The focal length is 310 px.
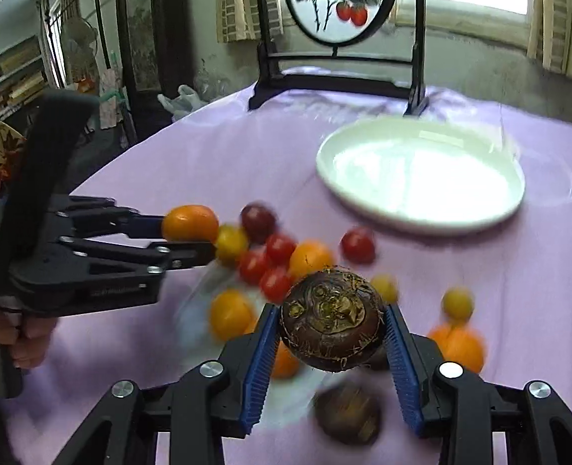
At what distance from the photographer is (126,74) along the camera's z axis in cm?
161.1

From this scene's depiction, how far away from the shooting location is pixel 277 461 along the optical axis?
6.09 inches

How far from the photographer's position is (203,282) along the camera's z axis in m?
0.283

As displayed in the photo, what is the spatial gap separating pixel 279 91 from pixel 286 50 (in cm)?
72.9

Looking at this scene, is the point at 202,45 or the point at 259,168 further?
the point at 202,45

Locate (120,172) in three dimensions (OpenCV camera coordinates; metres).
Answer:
(-0.298, -0.104, 0.485)

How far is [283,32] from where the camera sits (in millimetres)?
1123

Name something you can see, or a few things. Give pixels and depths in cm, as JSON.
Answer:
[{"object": "orange", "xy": [190, 223], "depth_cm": 21.8}, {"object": "dark brown rough fruit", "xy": [332, 318], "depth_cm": 10.3}]

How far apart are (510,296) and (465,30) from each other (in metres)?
1.047

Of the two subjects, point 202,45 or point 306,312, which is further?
point 202,45

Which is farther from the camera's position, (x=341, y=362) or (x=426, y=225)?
(x=426, y=225)

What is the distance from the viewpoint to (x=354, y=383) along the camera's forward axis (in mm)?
189

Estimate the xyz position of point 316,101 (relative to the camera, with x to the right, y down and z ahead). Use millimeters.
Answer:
(57, -274, 603)

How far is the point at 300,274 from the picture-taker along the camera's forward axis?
0.809 ft

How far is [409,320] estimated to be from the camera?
8.58 inches

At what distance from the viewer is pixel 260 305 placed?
0.829 feet

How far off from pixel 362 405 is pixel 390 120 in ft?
1.310

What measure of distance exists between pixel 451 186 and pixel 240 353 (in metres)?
0.334
